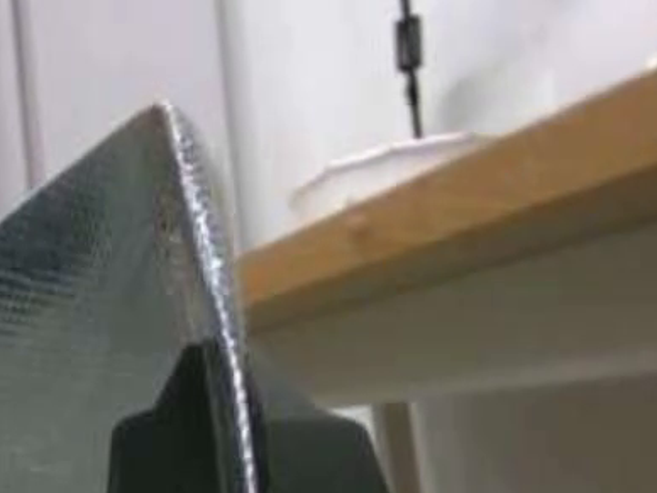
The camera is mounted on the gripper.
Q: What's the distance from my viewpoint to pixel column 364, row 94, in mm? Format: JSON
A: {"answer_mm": 1371}
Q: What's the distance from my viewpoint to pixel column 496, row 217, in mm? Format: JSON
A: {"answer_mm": 298}
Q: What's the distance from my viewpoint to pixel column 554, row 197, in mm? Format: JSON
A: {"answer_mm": 279}
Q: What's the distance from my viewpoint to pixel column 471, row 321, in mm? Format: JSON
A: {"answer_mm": 424}
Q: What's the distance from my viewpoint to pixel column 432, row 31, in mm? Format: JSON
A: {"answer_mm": 1260}
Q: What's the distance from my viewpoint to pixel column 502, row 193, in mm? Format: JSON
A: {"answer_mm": 295}
